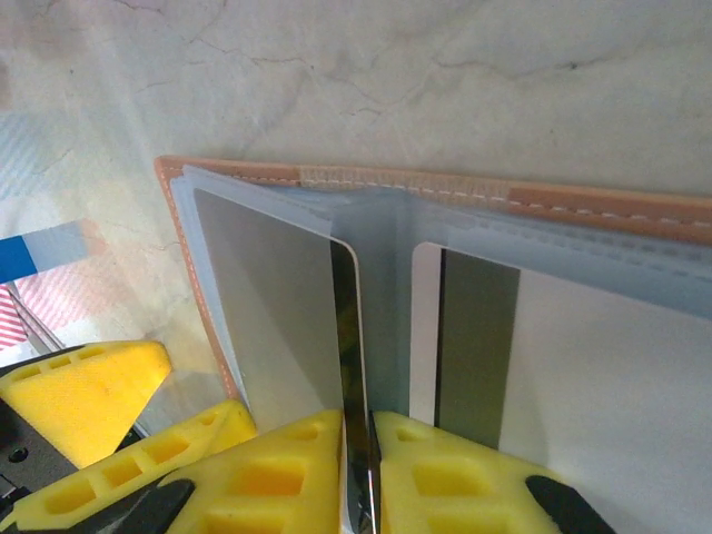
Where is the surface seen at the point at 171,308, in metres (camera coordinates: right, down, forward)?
(-0.072, 0.016, 0.174)

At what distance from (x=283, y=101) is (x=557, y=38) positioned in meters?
0.055

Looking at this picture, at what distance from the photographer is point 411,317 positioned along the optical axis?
0.254ft

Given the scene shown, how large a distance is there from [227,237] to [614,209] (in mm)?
78

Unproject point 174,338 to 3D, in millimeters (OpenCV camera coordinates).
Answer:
(-75, 30, 186)

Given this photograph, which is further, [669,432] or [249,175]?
[249,175]

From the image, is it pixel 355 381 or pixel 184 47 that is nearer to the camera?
pixel 355 381

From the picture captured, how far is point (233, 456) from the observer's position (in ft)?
0.229

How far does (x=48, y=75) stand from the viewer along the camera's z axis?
179 millimetres

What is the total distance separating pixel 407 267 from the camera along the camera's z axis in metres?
0.074

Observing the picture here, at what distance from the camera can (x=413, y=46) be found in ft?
0.223

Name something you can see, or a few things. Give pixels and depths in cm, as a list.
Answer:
- credit card [347,334]: 8.1 cm
- card holder [580,204]: 5.8 cm

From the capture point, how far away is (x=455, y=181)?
7.1 cm

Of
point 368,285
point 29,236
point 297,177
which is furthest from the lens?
point 29,236

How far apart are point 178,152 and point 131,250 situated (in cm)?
7.4

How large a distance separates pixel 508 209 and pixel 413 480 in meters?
0.042

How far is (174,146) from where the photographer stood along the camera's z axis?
129 mm

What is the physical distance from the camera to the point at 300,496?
60mm
